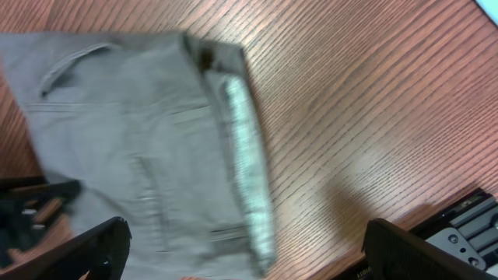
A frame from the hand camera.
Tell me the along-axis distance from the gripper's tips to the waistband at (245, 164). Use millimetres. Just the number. 185
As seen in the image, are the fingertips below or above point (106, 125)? below
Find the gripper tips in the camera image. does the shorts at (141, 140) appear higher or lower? higher
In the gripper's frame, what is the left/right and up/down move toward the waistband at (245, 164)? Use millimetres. left 3 and down 79
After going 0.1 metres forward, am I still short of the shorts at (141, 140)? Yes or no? yes
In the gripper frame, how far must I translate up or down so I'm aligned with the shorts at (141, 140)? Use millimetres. down 55
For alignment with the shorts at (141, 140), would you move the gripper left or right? left
